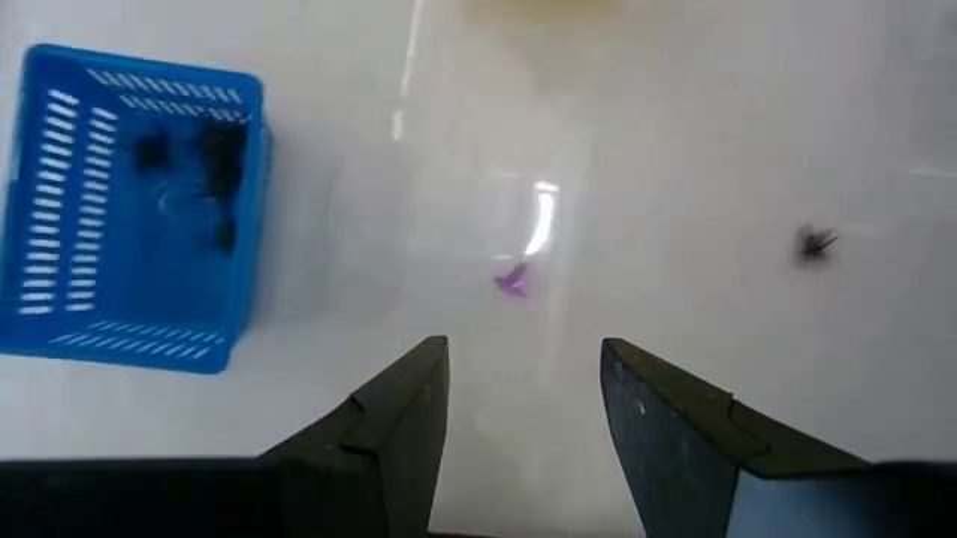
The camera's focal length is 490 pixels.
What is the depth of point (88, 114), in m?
0.265
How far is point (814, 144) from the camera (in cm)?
32.7
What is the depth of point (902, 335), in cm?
33.4
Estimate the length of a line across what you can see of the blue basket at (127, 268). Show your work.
True size ≈ 15.0 cm
Edge pixels: (115, 362), (153, 62)
Apparent size = √((153 − 115)² + (362 − 62)²) = 302 px
